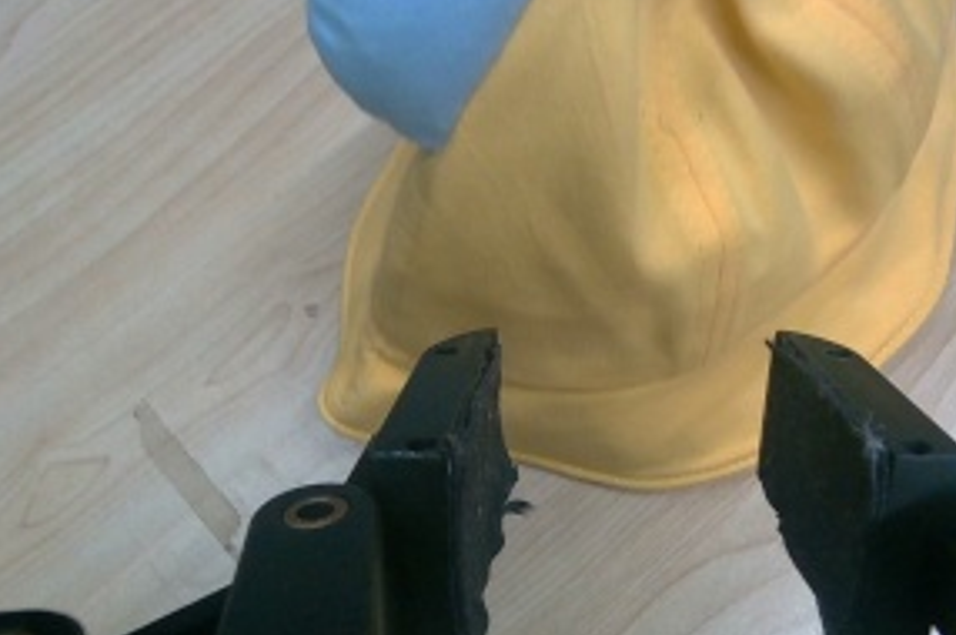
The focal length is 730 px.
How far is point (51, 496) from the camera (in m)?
0.228
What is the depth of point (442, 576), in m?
0.079
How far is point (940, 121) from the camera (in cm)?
23.4
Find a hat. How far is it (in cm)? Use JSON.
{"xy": [683, 195], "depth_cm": 15.5}
